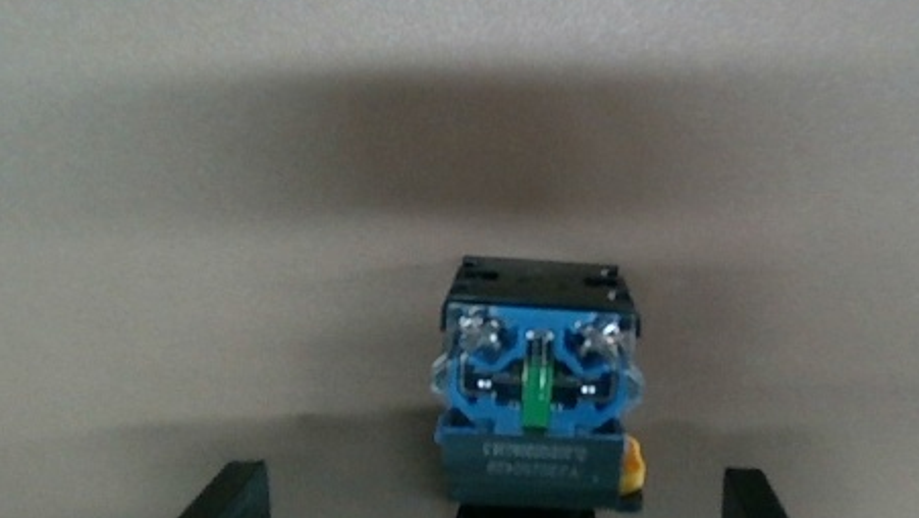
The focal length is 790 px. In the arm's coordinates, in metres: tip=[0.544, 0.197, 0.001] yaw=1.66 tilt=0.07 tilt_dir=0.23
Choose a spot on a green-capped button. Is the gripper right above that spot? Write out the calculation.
Green-capped button: at (534, 412)
Going straight down, the gripper lands at: (503, 488)
Error right in the picture ≈ 0.007 m
Error up in the picture ≈ 0.027 m
Picture right, in the arm's axes = (cos(yaw), sin(yaw)) = (cos(1.66), sin(1.66)) = (-0.089, 0.996)
Picture up, in the arm's axes = (-sin(yaw), cos(yaw)) = (-0.996, -0.089)
Move = error right · picture right + error up · picture up = 0.007 · (-0.089, 0.996) + 0.027 · (-0.996, -0.089) = (-0.028, 0.005) m
Target = tip + move = (0.544, 0.197) + (-0.028, 0.005) = (0.516, 0.202) m
Distance to move = √((-0.028)² + 0.005²) = 0.028 m
Lined up (within 0.02 m)? 0.028 ≥ 0.02, so no
